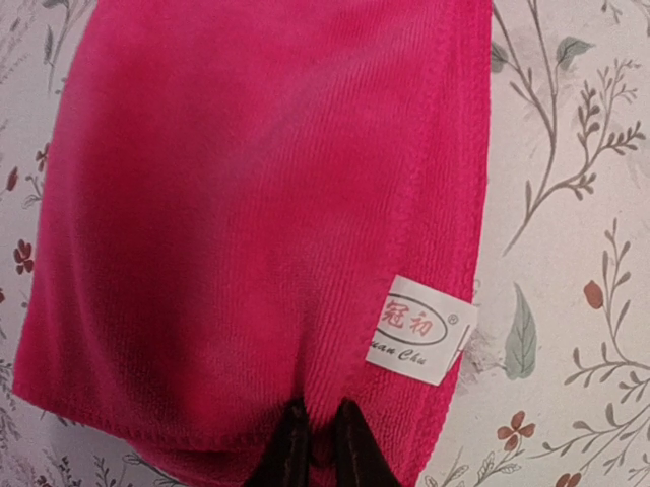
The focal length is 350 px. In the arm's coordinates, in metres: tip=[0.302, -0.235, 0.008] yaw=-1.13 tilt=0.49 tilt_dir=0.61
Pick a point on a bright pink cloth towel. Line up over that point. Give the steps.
Bright pink cloth towel: at (260, 159)
Spot straight below the gripper: (323, 413)
Gap right in the image: about -0.016 m
Gap up in the image: about 0.074 m
Image right, in the arm's axes = (cos(yaw), sin(yaw)) = (cos(-1.13), sin(-1.13)) = (0.427, -0.904)
Image up, in the arm's axes = (-sin(yaw), cos(yaw)) = (0.904, 0.427)
Move = gap right * image right + gap up * image up = -0.016 * (0.427, -0.904) + 0.074 * (0.904, 0.427) = (0.060, 0.046) m
New position = tip + move = (0.302, -0.235) + (0.060, 0.046) = (0.362, -0.189) m
Distance to move = sqrt(0.060^2 + 0.046^2) = 0.076 m
Lined up already (within 0.02 m)? 0.076 >= 0.02, so no
